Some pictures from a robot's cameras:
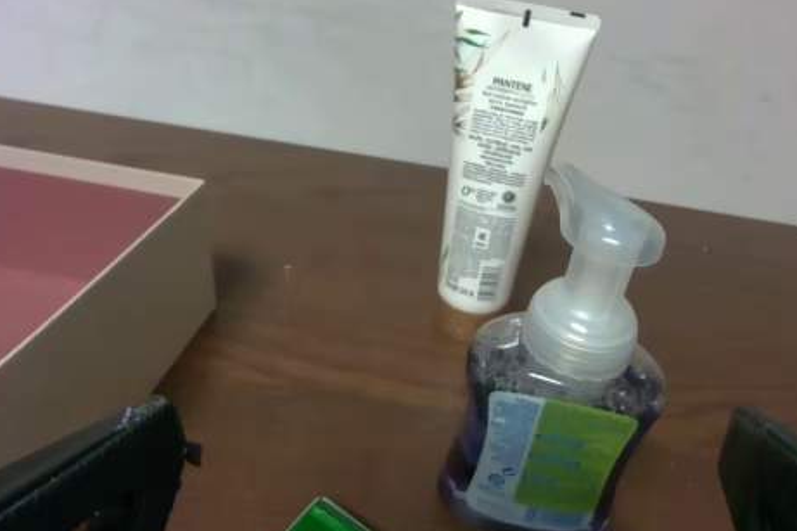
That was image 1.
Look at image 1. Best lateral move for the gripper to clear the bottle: left.
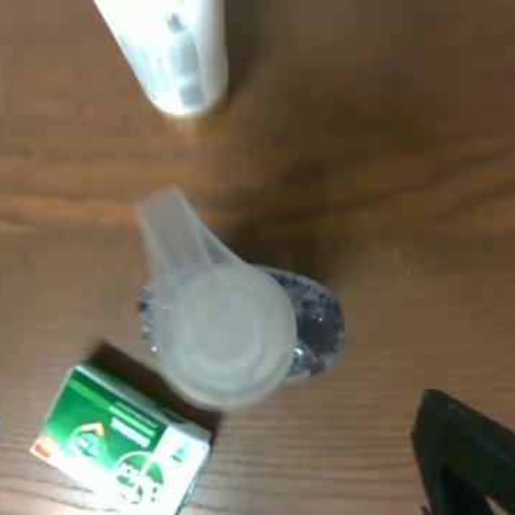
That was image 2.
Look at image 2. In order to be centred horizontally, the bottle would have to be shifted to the right.
